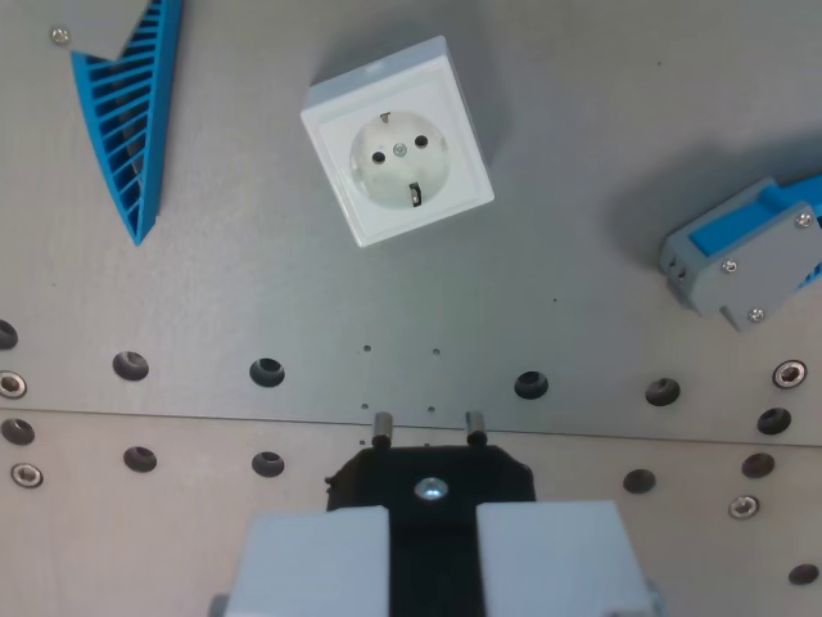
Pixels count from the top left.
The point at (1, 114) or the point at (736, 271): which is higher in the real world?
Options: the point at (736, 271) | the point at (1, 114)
the point at (736, 271)
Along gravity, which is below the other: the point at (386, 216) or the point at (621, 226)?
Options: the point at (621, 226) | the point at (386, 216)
the point at (621, 226)
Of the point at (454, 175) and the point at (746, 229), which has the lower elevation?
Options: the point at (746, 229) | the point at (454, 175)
the point at (746, 229)
